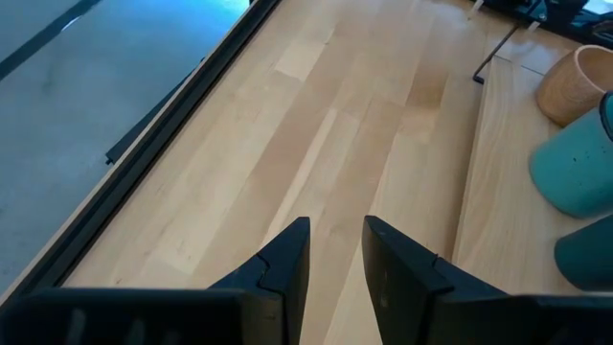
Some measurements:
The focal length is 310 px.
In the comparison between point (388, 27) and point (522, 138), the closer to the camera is point (522, 138).
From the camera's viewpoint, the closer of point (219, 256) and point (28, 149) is point (219, 256).
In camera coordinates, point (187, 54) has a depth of 151.7 cm.
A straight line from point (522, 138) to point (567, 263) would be 15.7 cm long.
